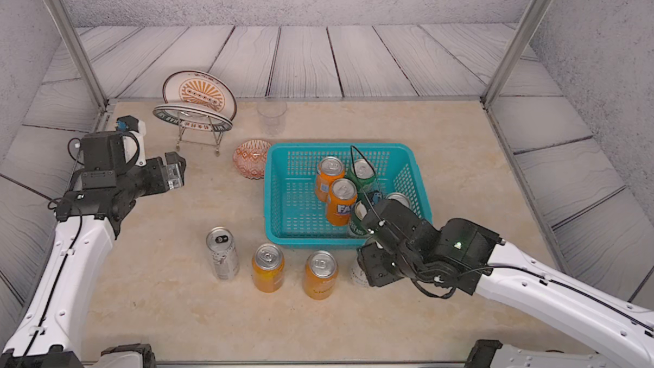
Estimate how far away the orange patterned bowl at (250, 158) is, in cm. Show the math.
Edge pixels: (246, 177), (253, 138)
True size ~ 10.3 cm
Size in the image = sqrt((253 - 246)**2 + (177 - 138)**2) = 40 px
Focal length ~ 410 px
Distance = focal length * true size / size in the image = 410 * 10.3 / 40 = 105.6 cm
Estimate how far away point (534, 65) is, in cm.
106.1
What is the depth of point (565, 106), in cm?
95.0
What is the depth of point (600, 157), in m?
0.85
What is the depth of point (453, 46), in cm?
112.9
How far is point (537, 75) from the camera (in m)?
1.06
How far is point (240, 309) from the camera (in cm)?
85.0
